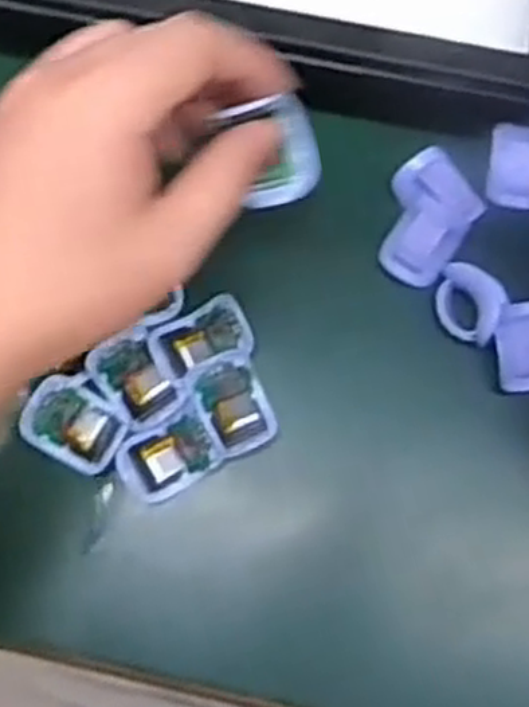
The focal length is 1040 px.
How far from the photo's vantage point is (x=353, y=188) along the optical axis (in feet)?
1.742

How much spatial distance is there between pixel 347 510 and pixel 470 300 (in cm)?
16.7

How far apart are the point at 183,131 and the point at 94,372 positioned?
0.124m

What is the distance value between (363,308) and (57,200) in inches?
10.22

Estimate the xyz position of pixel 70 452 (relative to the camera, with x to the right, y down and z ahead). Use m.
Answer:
(-0.083, 0.042, 0.456)

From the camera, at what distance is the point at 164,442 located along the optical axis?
458 millimetres

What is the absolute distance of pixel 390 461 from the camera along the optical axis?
0.563 metres

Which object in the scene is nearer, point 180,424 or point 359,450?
point 180,424

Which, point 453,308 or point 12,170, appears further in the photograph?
point 453,308

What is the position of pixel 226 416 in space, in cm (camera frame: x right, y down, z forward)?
(-1.6, 2.7, 45.7)

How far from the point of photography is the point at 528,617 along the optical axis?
531 millimetres

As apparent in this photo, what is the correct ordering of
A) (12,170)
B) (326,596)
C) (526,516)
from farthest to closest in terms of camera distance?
(326,596)
(526,516)
(12,170)

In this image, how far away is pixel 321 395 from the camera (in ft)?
1.882

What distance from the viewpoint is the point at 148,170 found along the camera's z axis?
1.092 feet

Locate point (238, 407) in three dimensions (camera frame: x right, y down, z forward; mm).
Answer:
(-11, 23, 456)

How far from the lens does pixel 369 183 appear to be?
524 mm

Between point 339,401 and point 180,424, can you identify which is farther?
point 339,401

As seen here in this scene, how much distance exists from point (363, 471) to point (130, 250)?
274 mm

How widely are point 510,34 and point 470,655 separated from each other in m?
0.316

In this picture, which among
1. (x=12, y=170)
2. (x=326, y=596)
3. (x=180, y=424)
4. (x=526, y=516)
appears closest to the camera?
(x=12, y=170)

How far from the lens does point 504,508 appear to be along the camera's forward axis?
532 mm

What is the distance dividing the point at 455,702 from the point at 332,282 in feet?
0.743

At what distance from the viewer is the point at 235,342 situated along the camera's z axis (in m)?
0.456
